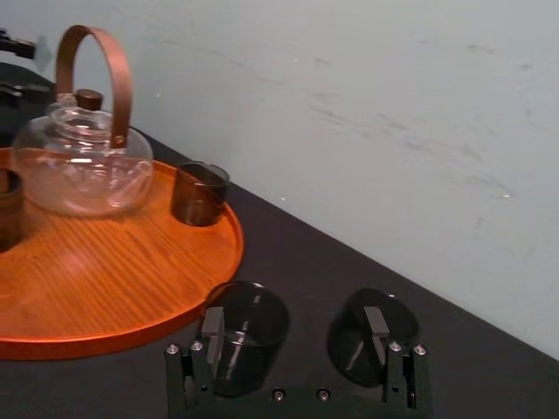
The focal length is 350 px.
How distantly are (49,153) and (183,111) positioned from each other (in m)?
0.295

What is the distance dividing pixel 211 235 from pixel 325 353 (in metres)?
0.195

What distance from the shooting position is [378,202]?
1.602 feet

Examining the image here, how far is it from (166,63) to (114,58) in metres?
0.301

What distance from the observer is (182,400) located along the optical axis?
0.442ft

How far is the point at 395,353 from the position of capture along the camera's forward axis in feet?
0.487

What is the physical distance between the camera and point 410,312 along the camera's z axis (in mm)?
321

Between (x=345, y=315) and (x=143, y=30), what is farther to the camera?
(x=143, y=30)

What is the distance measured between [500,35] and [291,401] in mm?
434

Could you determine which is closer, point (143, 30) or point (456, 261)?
point (456, 261)

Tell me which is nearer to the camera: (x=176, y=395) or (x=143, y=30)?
(x=176, y=395)

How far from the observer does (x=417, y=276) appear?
491 millimetres

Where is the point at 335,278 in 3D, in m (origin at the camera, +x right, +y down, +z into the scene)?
(0.068, 0.079, 0.429)

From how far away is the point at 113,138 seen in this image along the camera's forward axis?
348 mm

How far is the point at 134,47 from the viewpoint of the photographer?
24.43 inches

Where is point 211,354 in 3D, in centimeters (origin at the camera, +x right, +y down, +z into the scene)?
(-3.0, 6.1, 15.0)

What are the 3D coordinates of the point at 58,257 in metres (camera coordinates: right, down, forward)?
(-0.208, 0.040, 0.319)

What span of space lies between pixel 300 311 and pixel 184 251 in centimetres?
14.2

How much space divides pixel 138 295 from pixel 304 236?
9.89 inches

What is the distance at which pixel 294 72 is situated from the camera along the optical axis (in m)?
0.492

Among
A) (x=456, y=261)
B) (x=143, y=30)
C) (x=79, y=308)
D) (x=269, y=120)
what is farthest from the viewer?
(x=143, y=30)

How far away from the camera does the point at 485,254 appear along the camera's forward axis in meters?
0.442

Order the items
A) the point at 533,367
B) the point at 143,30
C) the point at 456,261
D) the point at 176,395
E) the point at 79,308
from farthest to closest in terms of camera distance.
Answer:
the point at 143,30 → the point at 456,261 → the point at 533,367 → the point at 79,308 → the point at 176,395
